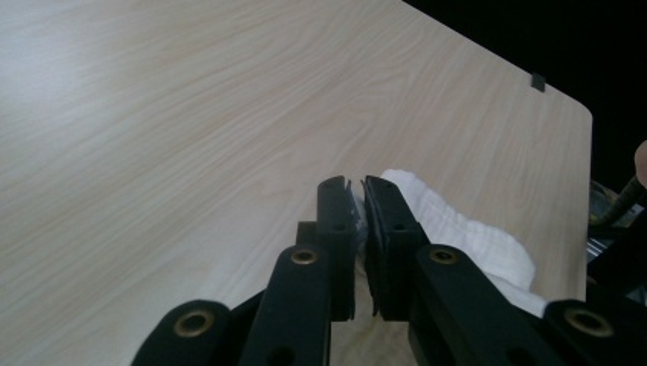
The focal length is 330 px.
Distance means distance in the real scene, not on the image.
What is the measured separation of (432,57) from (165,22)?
1.070ft

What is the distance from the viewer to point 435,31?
494 mm

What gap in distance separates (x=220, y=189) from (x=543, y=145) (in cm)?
36.9

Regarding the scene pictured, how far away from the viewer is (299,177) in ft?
0.856

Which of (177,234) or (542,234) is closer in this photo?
(177,234)

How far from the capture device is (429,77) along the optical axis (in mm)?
409

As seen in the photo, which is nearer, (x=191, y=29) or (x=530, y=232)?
(x=530, y=232)

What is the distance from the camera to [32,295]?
170 millimetres

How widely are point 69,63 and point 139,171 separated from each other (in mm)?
126

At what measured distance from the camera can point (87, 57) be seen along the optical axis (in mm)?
276

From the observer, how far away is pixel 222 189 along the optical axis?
0.236 meters

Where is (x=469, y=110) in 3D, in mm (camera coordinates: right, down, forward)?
(171, -85, 387)

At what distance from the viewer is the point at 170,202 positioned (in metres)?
0.220

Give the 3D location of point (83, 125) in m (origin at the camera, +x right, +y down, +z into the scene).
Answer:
(-0.173, -0.041, 0.236)

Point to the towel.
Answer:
(466, 232)

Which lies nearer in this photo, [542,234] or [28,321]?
[28,321]

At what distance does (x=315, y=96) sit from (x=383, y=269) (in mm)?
270

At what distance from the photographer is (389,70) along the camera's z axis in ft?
1.289
